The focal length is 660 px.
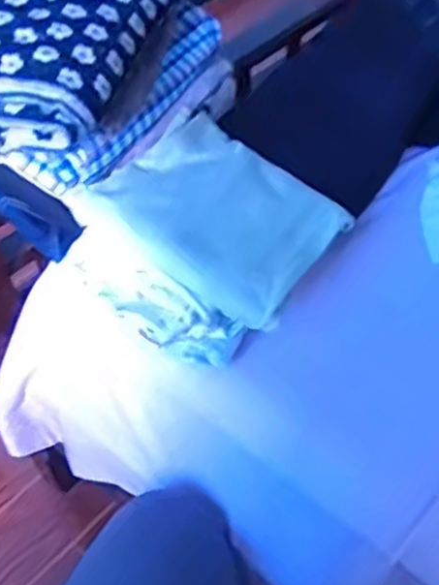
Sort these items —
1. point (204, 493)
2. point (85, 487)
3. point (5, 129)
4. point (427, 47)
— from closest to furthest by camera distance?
point (5, 129)
point (204, 493)
point (427, 47)
point (85, 487)

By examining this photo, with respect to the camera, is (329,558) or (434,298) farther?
(434,298)

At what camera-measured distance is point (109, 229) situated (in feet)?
2.074

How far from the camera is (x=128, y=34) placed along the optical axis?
0.621m

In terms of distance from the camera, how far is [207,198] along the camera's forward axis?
2.142 ft

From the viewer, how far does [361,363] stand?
0.664 metres

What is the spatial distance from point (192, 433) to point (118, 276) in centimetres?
18.2

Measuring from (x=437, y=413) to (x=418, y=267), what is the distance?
17.5 cm

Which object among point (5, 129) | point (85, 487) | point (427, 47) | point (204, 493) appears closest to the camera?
point (5, 129)

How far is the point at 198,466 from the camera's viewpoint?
2.255ft

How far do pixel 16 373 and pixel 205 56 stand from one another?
451 millimetres

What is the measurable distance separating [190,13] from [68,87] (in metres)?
0.291

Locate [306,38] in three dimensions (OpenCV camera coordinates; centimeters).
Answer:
(14.3, -41.2, 113.2)

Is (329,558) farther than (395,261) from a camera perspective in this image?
No

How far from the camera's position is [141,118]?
0.672 metres

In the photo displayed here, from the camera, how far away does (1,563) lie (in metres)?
1.123

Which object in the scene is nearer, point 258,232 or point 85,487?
point 258,232

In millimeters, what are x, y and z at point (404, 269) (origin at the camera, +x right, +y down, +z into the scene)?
(202, -24, 729)

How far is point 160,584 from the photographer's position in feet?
2.065

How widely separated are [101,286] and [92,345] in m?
0.263

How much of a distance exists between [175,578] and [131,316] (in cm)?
26.5

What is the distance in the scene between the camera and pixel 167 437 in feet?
2.296

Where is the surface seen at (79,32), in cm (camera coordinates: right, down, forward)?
(-11.8, -21.8, 59.1)
